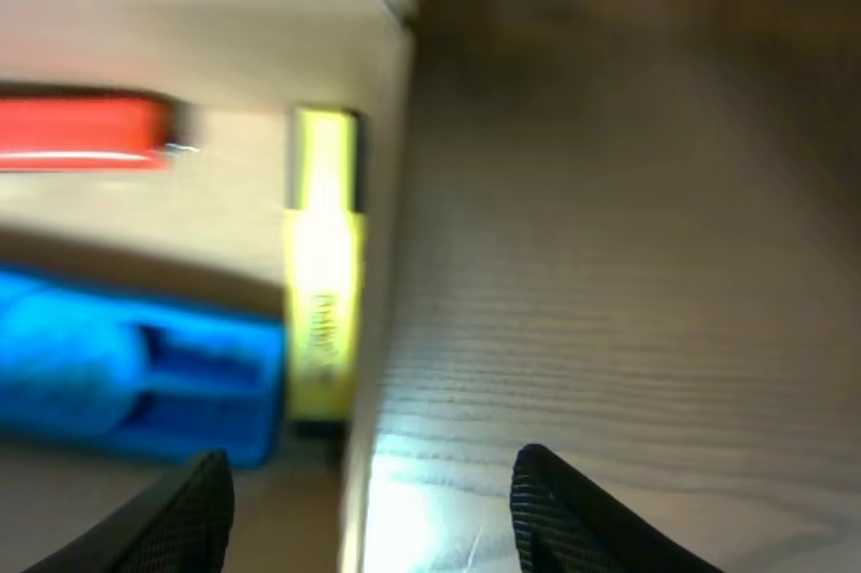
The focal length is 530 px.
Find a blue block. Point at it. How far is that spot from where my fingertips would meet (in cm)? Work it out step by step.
Where the fingertips would meet: pixel (369, 486), depth ≈ 9.5 cm
Blue block: pixel (51, 358), depth ≈ 17.9 cm
Ahead = object depth − fingertip depth = 17.9 − 9.5 = 8.4 cm
Right of the fingertips ≈ -10.9 cm
Down from the fingertips ≈ -1.2 cm
Distance = √(ahead² + right² + down²) = √(8.4² + (-10.9)² + (-1.2)²) = 13.8 cm
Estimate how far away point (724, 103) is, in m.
0.189
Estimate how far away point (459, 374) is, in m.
0.208
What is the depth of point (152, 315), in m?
0.181
